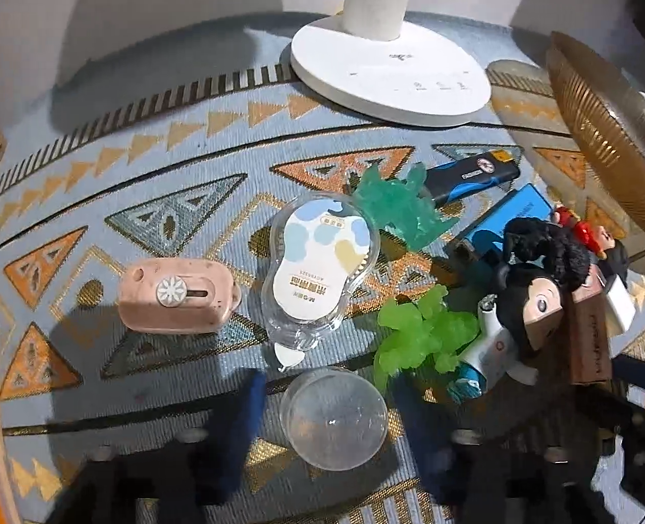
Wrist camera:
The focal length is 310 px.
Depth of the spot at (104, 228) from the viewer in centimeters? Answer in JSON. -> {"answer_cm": 14.7}
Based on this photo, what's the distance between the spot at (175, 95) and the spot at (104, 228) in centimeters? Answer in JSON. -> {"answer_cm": 11.4}
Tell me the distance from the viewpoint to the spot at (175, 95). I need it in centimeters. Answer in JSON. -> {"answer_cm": 19.1}
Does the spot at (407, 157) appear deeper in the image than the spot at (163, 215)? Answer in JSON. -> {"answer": true}
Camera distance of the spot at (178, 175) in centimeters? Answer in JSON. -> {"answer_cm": 16.2}
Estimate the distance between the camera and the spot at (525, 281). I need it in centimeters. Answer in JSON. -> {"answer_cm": 11.1}
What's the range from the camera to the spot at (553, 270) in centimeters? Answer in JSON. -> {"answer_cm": 10.7}
